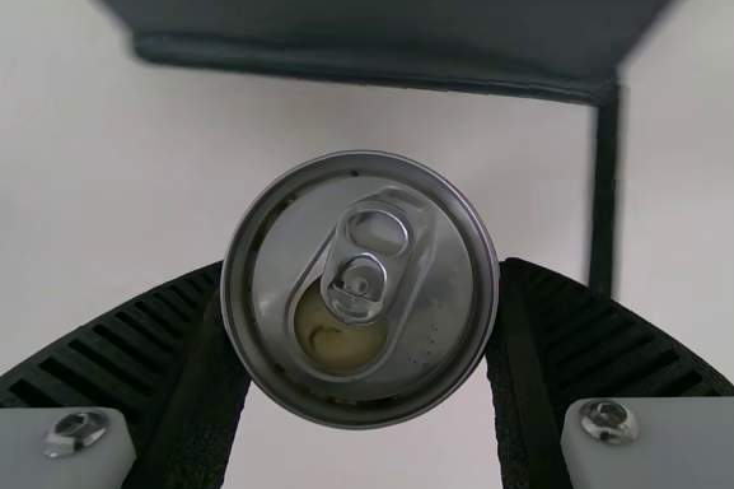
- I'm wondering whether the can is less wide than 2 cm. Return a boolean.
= false
